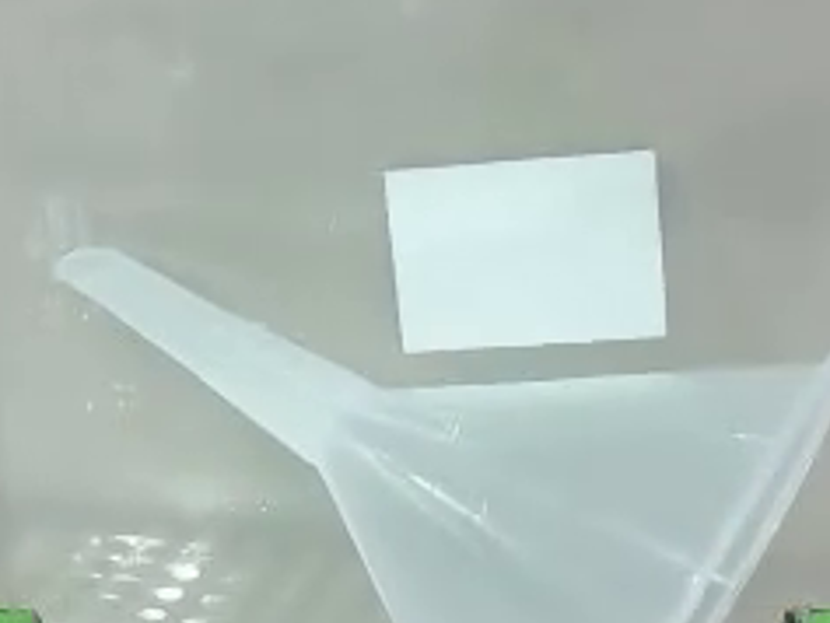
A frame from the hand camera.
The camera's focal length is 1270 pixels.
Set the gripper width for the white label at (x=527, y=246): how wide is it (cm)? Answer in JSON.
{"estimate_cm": 3.5}
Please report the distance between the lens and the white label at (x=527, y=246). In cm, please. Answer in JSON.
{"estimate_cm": 23.6}
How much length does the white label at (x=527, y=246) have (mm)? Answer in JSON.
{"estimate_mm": 51}
